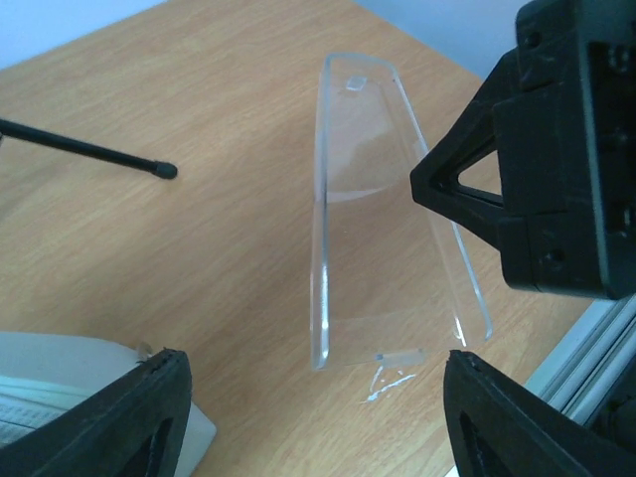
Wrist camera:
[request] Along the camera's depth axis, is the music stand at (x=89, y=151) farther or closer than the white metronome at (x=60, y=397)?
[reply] farther
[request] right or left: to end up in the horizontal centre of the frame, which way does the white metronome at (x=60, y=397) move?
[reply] right
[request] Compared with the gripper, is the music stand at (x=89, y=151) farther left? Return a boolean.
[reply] True
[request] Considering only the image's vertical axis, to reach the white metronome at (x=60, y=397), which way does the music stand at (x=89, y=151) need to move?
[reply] down
